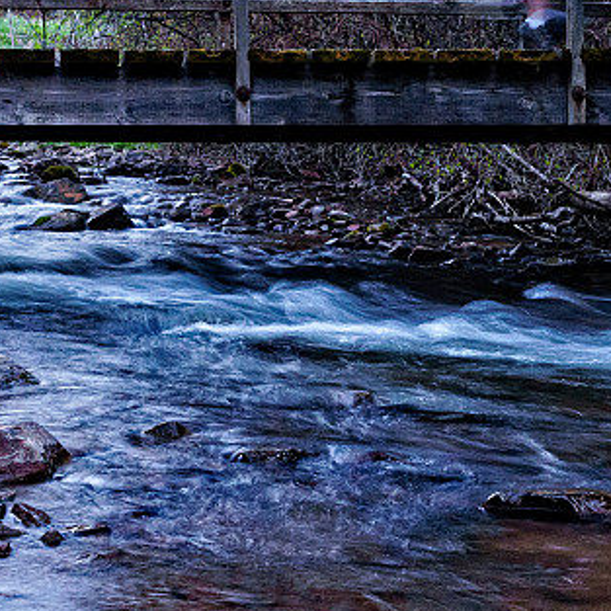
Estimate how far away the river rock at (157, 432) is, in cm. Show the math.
Edges: (133, 440), (187, 426)
Real size ≈ 24.7 cm
Apparent size = √((187 − 133)² + (440 − 426)²) = 56 px
Focal length ≈ 1240 px
Distance from the camera = focal length × real size / apparent size = 1240 × 24.7 / 56 = 546.9 cm
